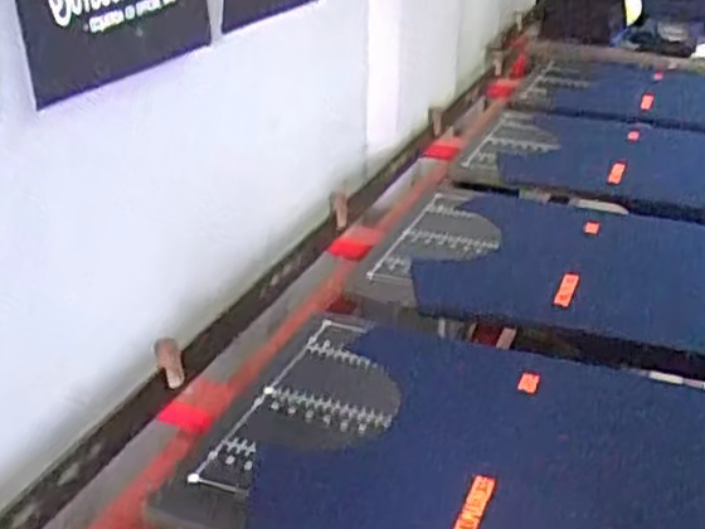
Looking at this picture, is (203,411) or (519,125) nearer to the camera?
(203,411)

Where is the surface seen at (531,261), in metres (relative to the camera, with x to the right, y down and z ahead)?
(0.265, -0.004, 1.326)

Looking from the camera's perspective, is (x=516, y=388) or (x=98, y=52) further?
(x=516, y=388)

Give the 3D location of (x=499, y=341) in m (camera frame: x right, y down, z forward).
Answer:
(0.192, 0.101, 1.171)

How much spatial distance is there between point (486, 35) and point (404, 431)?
1579 millimetres

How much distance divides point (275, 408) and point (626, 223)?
73.3cm

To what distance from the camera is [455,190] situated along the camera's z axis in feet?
5.186

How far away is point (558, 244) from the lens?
138.5cm

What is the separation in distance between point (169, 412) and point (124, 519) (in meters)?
0.134

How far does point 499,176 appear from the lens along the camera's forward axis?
1.649 m

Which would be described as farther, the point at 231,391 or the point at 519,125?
the point at 519,125

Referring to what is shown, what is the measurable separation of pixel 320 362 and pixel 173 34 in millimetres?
410

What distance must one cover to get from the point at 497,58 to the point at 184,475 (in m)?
1.828

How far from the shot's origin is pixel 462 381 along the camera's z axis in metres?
1.087

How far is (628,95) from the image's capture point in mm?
2155

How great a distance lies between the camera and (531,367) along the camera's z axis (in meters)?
1.087

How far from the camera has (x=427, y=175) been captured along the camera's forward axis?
1.620 m

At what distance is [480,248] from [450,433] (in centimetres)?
41.8

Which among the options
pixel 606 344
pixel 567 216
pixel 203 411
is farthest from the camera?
pixel 567 216

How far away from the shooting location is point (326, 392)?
1034 mm

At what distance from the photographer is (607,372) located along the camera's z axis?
3.519ft

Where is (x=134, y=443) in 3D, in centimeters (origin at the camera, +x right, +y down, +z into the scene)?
(-22.3, 18.4, 92.9)

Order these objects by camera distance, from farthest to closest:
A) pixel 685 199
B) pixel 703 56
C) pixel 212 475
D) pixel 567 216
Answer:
pixel 703 56
pixel 685 199
pixel 567 216
pixel 212 475
